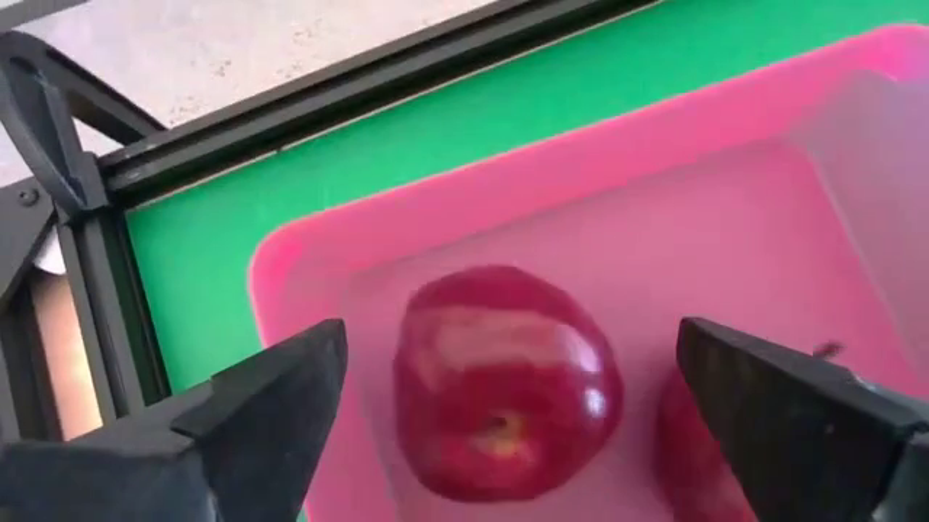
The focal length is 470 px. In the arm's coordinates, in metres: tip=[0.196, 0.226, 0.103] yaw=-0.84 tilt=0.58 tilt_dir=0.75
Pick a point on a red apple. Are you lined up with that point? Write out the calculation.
Red apple: at (508, 383)
Going straight down, the gripper lands at: (495, 361)
Offset right in the picture ~ 0.002 m
Offset up in the picture ~ -0.008 m
Picture right, in the arm's axes = (cos(yaw), sin(yaw)) = (cos(-0.84), sin(-0.84)) = (0.667, -0.745)
Picture up, in the arm's axes = (-sin(yaw), cos(yaw)) = (0.745, 0.667)
Move = offset right * picture right + offset up * picture up = 0.002 * (0.667, -0.745) + (-0.008) * (0.745, 0.667) = (-0.005, -0.007) m
Goal = tip + move = (0.196, 0.226) + (-0.005, -0.007) = (0.191, 0.219) m
Length of the move = sqrt((-0.005)**2 + (-0.007)**2) = 0.009 m
Lined up (within 0.02 m)? 0.009 < 0.02, so yes
